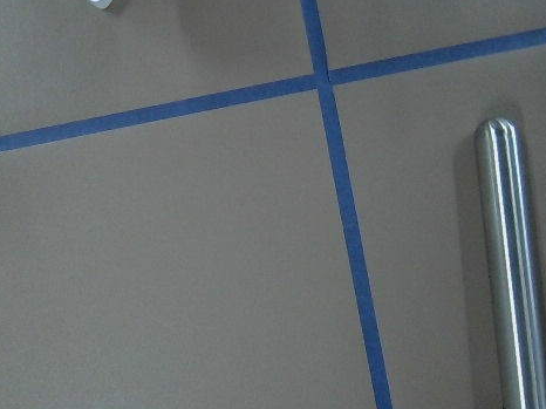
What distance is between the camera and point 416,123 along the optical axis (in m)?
0.346

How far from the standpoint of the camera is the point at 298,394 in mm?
349

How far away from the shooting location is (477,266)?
349 millimetres

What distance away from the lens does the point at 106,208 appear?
345 mm

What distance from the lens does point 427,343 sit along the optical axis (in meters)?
0.350

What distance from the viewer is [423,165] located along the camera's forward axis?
347 mm

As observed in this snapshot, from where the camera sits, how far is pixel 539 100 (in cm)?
34.7

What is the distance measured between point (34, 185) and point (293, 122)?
17.2cm

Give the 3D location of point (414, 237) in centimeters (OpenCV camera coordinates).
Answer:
(8.8, 2.1, 34.8)

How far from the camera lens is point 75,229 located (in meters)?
0.345

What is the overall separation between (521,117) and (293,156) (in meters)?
0.142

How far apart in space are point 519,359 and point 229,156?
0.213 m

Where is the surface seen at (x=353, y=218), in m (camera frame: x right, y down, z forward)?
(0.050, 0.009, 0.347)

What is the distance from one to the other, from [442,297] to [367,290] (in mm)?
47

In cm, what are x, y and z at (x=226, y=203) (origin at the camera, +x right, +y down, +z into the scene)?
(-3.0, -0.1, 34.6)

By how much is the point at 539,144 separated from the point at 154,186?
242 mm

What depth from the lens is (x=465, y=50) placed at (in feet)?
1.134

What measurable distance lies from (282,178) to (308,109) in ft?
0.152
